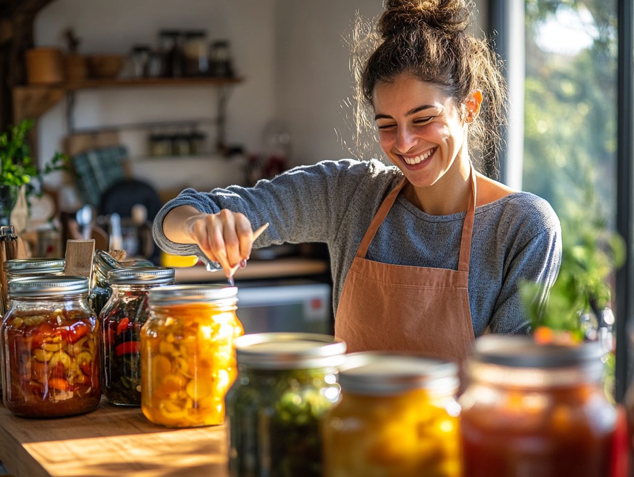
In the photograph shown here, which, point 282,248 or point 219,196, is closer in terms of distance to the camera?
point 219,196

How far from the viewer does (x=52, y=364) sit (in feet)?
3.77

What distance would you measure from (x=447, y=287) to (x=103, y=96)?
3.84 m

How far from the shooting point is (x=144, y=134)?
500 cm

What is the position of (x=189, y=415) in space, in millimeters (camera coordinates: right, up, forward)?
(-174, -242, 1086)

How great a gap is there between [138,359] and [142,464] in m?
0.30

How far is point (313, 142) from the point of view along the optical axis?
4750mm

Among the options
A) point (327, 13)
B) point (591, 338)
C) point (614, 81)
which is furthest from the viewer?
point (327, 13)

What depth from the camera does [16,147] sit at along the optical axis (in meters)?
2.07

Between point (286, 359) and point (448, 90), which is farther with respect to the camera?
point (448, 90)

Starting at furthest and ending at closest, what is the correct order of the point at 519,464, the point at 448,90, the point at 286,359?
the point at 448,90 > the point at 286,359 > the point at 519,464

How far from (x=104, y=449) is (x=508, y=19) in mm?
2909

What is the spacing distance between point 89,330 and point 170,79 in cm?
383

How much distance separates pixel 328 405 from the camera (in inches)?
31.3

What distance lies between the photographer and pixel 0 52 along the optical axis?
193 inches

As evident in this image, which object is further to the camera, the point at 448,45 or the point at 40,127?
the point at 40,127

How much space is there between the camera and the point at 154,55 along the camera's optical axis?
4867 millimetres

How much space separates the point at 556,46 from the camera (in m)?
3.18

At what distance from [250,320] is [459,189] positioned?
2.43 m

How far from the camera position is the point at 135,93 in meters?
4.96

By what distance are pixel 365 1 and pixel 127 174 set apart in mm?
1853

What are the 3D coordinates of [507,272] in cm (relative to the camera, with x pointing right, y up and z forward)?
(37, -7, 154)

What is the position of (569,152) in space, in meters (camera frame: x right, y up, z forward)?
(1.00, 0.34, 3.13)
